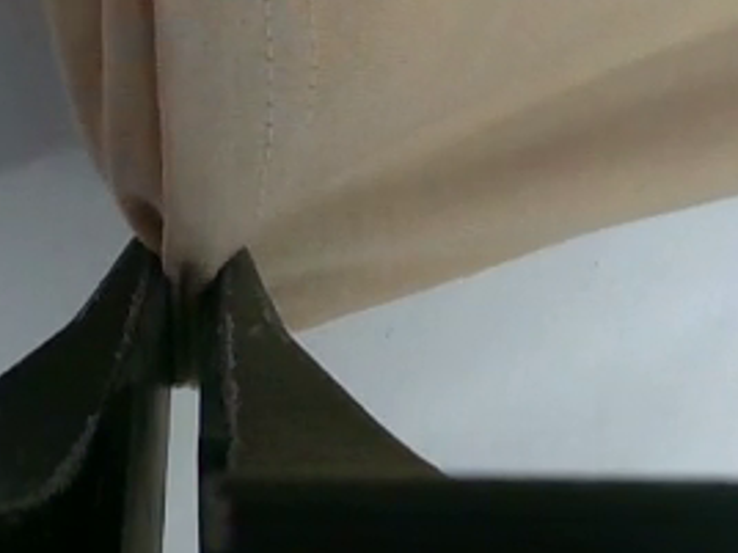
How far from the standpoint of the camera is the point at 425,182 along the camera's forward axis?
0.654 feet

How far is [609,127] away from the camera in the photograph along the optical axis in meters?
0.22

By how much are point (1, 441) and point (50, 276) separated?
0.10 meters

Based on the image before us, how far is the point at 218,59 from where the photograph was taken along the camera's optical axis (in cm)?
15.9

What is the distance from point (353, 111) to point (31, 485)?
0.391 ft

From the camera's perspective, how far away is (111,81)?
0.500 feet

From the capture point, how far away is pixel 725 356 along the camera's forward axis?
30.5 cm

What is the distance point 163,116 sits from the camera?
0.511 feet

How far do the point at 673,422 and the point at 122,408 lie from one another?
0.25 meters

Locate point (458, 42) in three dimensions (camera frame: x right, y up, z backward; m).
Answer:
(0.015, 0.040, -0.181)

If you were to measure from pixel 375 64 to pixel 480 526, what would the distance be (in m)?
0.15

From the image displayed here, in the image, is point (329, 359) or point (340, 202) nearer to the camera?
point (340, 202)

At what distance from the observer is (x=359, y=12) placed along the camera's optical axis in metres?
0.17

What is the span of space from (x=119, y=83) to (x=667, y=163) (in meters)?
0.13

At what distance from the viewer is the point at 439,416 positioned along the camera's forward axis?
25.5cm

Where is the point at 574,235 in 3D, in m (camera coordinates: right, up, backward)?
(0.043, 0.009, -0.235)

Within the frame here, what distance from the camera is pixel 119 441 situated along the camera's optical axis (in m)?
0.08

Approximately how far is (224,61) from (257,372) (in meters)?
0.08

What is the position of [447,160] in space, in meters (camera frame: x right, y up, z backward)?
(0.014, 0.021, -0.199)
